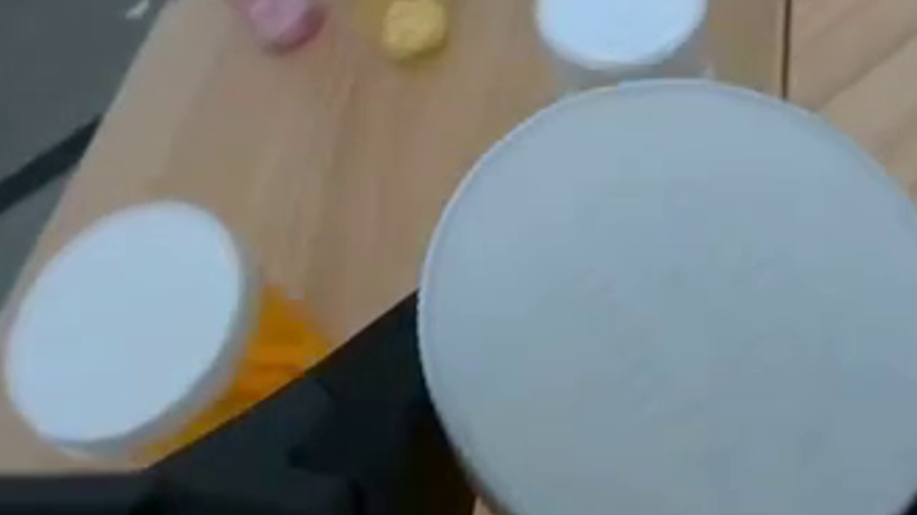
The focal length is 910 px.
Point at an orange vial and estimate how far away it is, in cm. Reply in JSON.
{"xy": [124, 328], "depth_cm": 15.4}
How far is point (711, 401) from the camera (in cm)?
7.1
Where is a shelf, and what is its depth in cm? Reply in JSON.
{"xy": [490, 60], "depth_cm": 25.8}
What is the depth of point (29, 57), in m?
1.654
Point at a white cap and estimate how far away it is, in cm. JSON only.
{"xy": [689, 337], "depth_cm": 7.3}
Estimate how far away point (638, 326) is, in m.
0.073
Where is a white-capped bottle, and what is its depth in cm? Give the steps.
Position in the image: (619, 4)
Edges: (534, 17), (704, 3)
Size in the image = √((704 - 534)² + (17 - 3)²) = 171 px
Physical size ≈ 3.3 cm
Distance from the camera = focal length × physical size / size in the image = 910 × 3.3 / 171 = 17.6 cm
